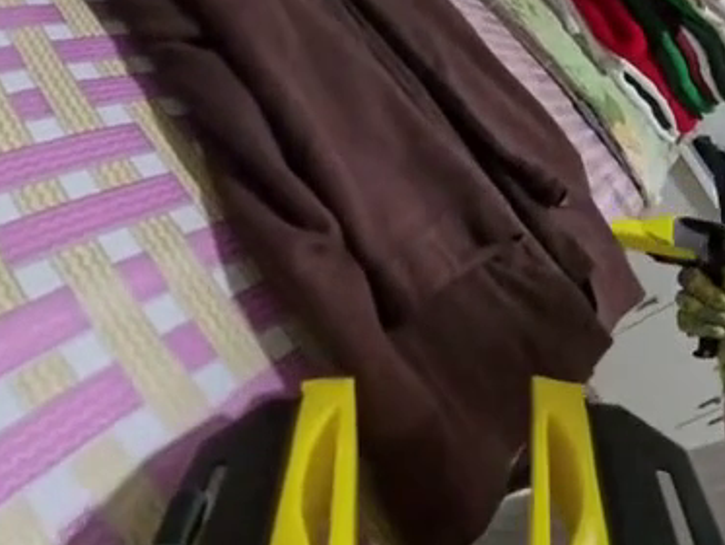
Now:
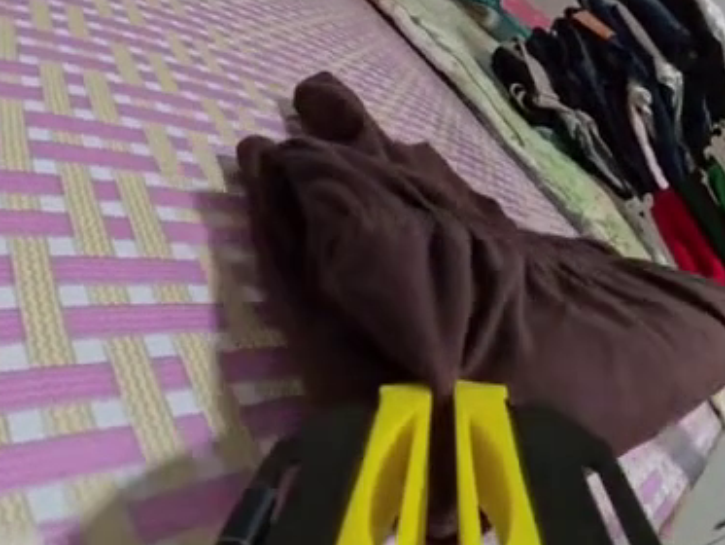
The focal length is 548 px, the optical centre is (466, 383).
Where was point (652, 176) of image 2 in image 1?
out of view
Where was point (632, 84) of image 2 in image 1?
out of view
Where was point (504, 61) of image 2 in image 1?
out of view
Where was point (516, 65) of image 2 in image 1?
out of view
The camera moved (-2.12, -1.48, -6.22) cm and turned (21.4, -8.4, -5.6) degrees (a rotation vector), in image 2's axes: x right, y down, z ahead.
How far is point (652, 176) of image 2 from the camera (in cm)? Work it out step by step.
Match in image 1: out of view, so can't triangulate
Estimated depth ≈ 121.0 cm
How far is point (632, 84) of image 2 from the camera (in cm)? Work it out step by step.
Match in image 1: out of view, so can't triangulate
Estimated depth ≈ 98.1 cm
